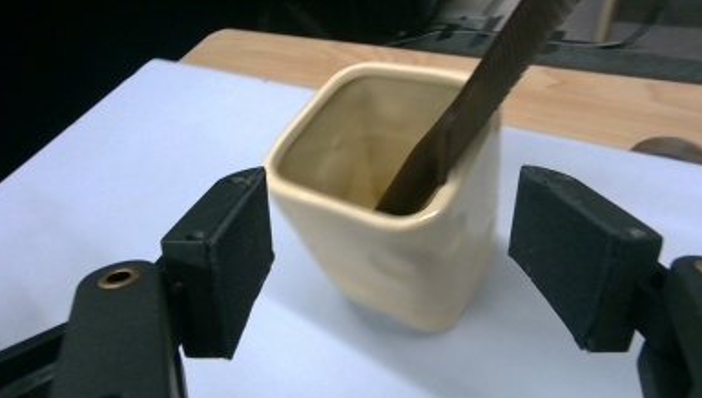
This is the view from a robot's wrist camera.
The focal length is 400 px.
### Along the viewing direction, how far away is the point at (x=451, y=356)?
It's roughly 20.4 cm from the lens.

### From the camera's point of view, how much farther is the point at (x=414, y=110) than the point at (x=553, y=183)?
Close to 10.3 cm.

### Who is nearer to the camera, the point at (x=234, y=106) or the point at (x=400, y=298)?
That would be the point at (x=400, y=298).

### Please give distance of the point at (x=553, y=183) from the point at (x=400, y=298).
Roughly 10.2 cm.

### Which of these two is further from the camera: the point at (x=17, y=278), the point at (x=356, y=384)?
The point at (x=17, y=278) lies farther out.

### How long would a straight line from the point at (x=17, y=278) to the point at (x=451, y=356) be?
34.2 cm or so.

